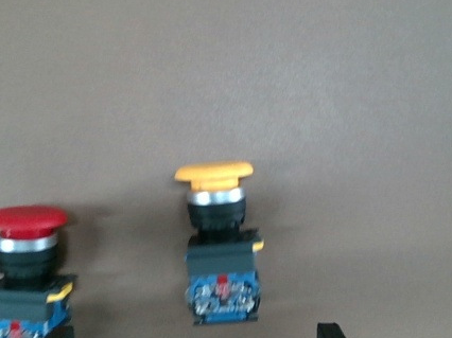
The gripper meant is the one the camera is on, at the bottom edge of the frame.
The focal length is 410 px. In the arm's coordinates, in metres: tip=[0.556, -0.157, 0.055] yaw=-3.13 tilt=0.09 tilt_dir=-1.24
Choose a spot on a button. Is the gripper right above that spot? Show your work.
Button: pixel (219, 245)
Going straight down, the gripper lands at: (202, 300)
Offset right in the image ≈ 0.008 m
Offset up in the image ≈ 0.028 m
Image right, in the arm's axes = (cos(yaw), sin(yaw)) = (cos(-3.13), sin(-3.13)) = (-1.000, -0.012)
Image up, in the arm's axes = (-sin(yaw), cos(yaw)) = (0.012, -1.000)
Move = offset right × image right + offset up × image up = 0.008 × (-1.000, -0.012) + 0.028 × (0.012, -1.000) = (-0.008, -0.028) m
Goal = tip + move = (0.556, -0.157) + (-0.008, -0.028) = (0.548, -0.185) m
Length of the move = √((-0.008)² + (-0.028)²) = 0.029 m
Lined up (within 0.02 m)? 0.029 ≥ 0.02, so no
